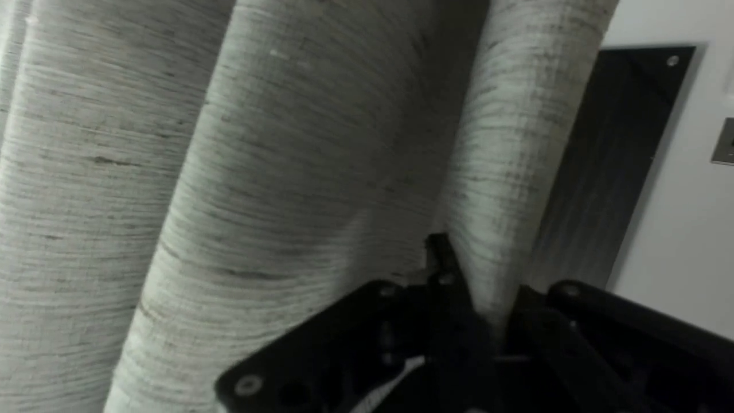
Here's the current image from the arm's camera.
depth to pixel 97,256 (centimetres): 17
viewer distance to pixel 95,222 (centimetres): 17
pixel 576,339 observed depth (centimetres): 9
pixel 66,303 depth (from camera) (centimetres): 17
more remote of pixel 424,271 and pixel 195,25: pixel 195,25
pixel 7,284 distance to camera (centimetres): 16
